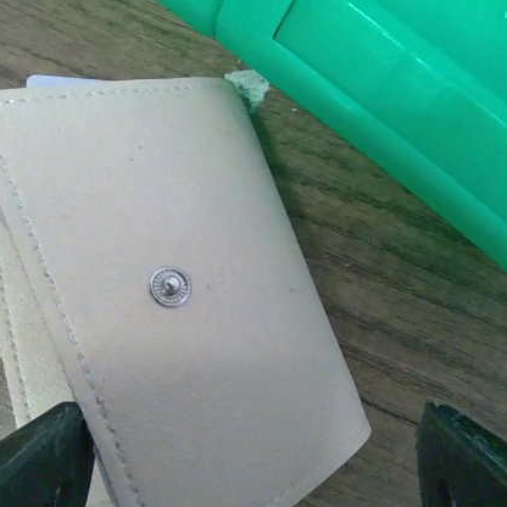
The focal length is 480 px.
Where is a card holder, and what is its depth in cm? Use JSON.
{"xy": [165, 338], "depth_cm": 9.7}
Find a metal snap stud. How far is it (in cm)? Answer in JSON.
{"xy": [168, 287], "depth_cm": 10.1}
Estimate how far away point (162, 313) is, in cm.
9.9
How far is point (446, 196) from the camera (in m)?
0.12
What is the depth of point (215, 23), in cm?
12.1
